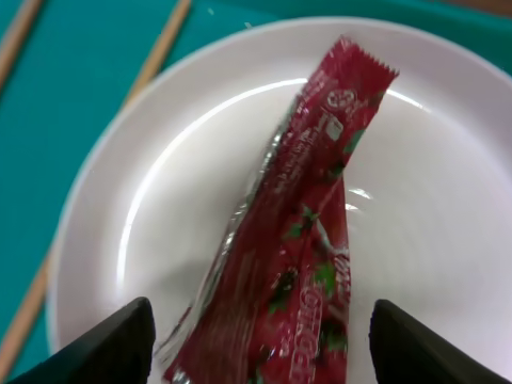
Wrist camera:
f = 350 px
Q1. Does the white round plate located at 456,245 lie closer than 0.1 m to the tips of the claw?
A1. Yes.

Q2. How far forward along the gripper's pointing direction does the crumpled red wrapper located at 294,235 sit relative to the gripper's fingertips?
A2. I'd say 3.0 cm.

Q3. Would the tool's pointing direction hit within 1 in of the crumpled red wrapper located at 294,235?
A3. Yes.

